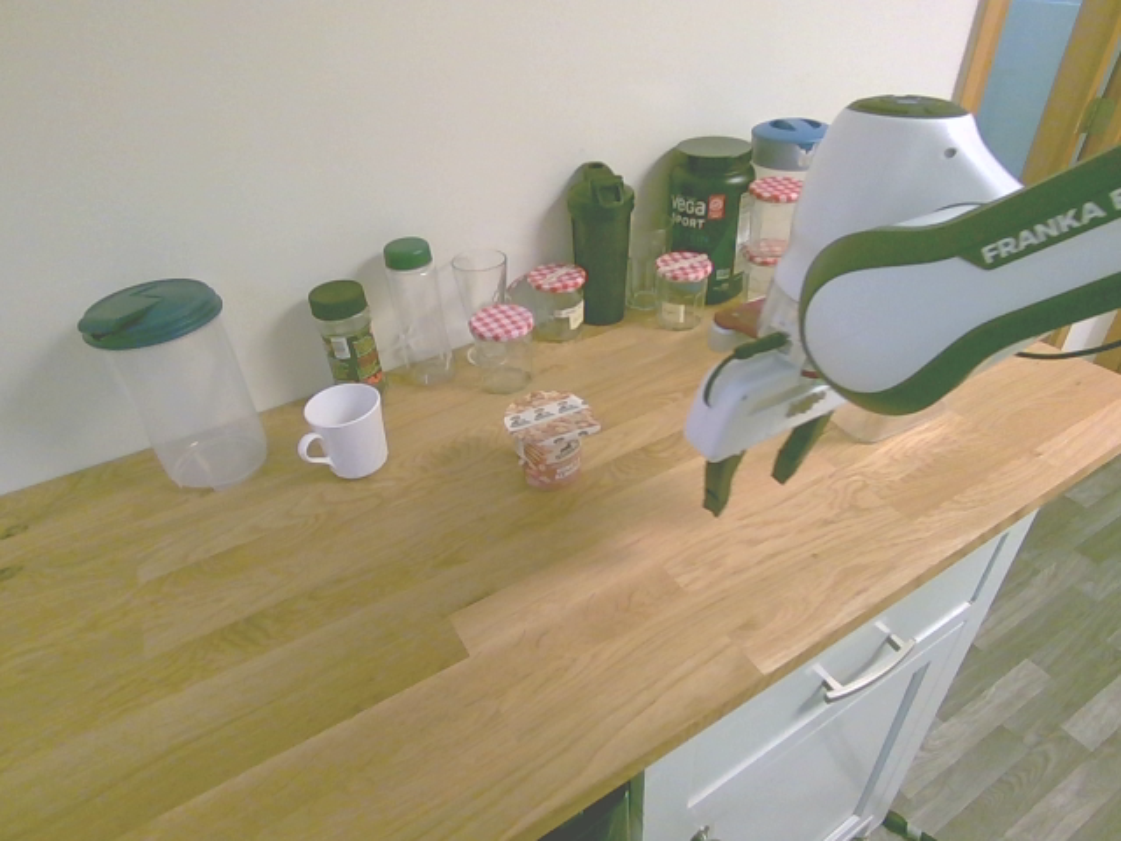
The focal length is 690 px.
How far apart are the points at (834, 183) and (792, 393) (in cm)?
16.7
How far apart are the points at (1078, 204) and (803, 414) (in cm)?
29.7
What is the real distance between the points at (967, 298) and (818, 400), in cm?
25.2
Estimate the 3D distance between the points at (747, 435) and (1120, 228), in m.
0.285
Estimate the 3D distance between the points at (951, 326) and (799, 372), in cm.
19.2
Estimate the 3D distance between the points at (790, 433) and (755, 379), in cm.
16.5
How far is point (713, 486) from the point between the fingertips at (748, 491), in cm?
6.1
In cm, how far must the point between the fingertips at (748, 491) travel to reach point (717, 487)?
6.3
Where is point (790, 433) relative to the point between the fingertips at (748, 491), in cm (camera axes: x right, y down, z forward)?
3.5, -5.4, -1.3
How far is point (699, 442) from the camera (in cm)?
52.2
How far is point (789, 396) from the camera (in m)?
0.533
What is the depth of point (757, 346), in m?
0.490
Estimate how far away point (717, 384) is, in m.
0.490
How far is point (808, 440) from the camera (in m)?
0.617
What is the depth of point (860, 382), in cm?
36.1
